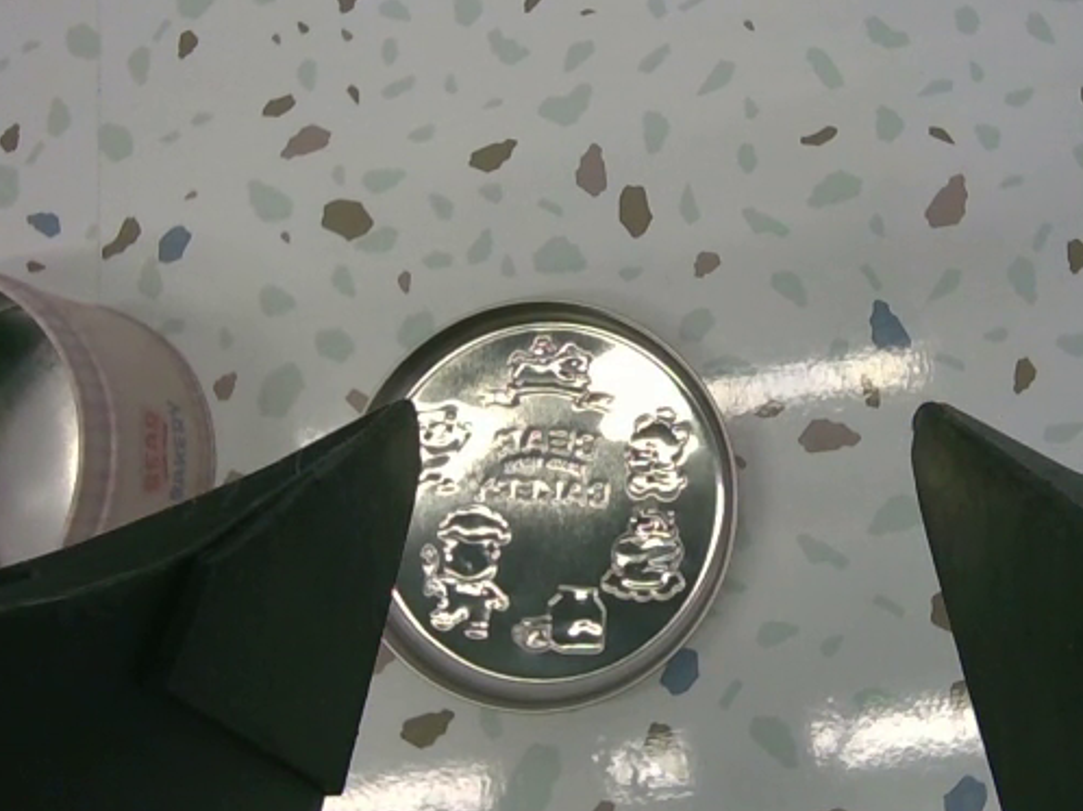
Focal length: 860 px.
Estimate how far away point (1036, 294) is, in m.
0.31
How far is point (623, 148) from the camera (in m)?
0.33
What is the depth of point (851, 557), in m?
0.29
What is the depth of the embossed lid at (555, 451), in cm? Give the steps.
Actual size ~ 13.8 cm
Opposite edges: (548, 304), (569, 705)
Size in the image = sqrt((569 - 548)**2 + (705 - 304)**2) = 402 px
Depth = focal length * actual size / size in the image = 860 * 13.8 / 402 = 29.5 cm
